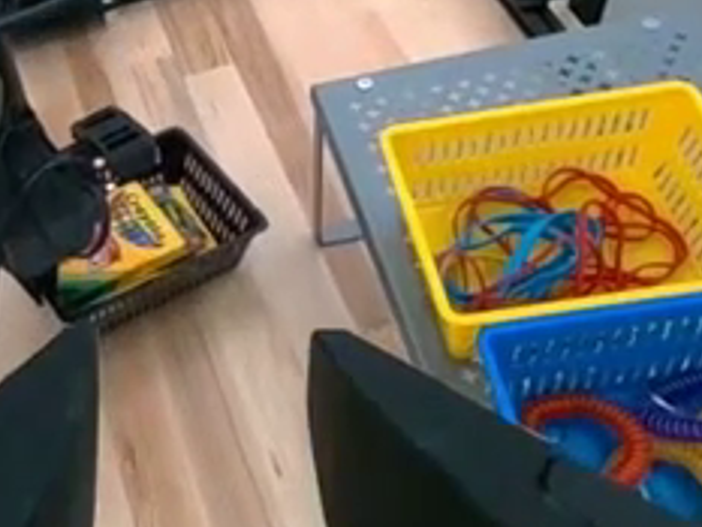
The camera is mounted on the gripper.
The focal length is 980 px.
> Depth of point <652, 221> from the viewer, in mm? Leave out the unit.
528
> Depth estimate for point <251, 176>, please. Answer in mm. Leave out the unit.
746
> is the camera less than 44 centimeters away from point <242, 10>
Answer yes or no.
No
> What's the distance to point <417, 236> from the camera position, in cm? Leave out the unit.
46.8
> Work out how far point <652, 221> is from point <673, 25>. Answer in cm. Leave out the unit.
15.3
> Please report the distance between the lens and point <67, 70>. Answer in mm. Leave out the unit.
803
